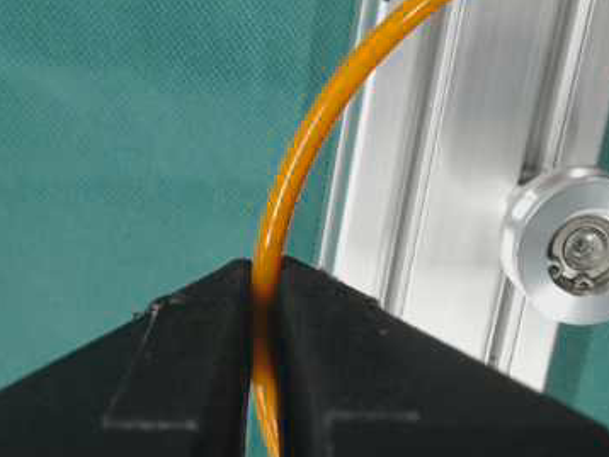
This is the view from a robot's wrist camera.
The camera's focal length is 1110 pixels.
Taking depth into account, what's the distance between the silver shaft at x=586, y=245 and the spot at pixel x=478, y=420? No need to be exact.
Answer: about 158 millimetres
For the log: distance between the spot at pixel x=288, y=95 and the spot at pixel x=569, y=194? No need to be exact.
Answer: about 88 millimetres
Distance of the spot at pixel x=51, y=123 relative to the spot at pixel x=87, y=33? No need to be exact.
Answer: about 25 millimetres
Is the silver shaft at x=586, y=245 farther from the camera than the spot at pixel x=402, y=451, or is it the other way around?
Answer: the silver shaft at x=586, y=245
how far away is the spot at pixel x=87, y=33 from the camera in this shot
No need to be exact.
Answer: about 278 millimetres
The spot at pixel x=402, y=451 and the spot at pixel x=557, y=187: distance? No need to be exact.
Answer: about 158 millimetres
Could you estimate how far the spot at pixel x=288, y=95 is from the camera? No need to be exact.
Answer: about 289 millimetres
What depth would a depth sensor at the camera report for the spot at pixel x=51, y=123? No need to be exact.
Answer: about 284 millimetres
